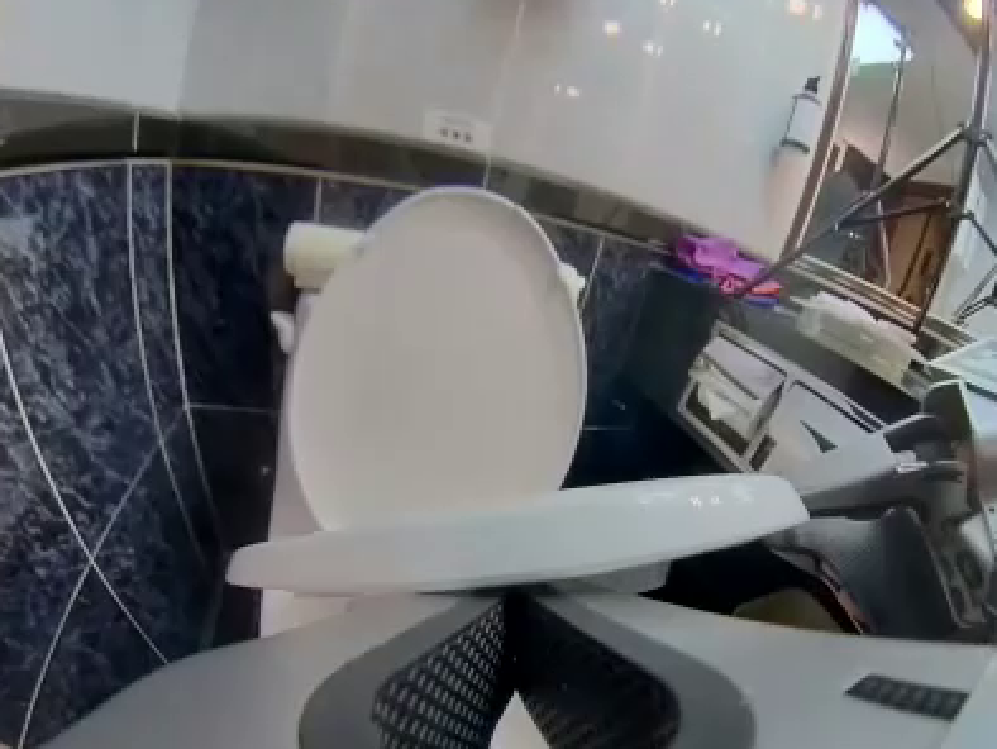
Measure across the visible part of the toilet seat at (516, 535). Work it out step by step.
Actual size ≈ 1.9 cm
Endpoints: (512, 505), (524, 583)
Size in the image = √((524 − 512)² + (583 − 505)²) = 79 px
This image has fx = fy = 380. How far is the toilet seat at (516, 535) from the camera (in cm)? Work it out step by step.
Depth = focal length × actual size ÷ size in the image = 380 × 1.9 ÷ 79 = 9.1 cm
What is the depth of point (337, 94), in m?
0.423
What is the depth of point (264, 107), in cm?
40.1
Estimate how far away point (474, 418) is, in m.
0.458
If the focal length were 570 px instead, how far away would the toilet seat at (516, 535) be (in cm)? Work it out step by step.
Depth = focal length × actual size ÷ size in the image = 570 × 1.9 ÷ 79 = 13.7 cm
